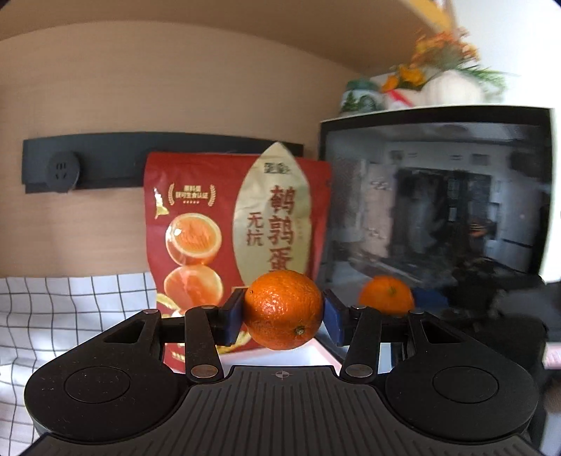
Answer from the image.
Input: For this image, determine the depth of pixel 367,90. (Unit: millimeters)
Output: about 381 mm
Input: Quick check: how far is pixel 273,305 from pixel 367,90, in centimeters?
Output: about 40.6 cm
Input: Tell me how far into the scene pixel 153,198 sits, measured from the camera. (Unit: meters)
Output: about 0.327 m
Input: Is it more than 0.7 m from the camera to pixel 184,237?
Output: no
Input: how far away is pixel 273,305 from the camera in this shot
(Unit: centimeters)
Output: about 12.1 cm
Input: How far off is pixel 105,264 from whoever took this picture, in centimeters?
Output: about 36.0 cm
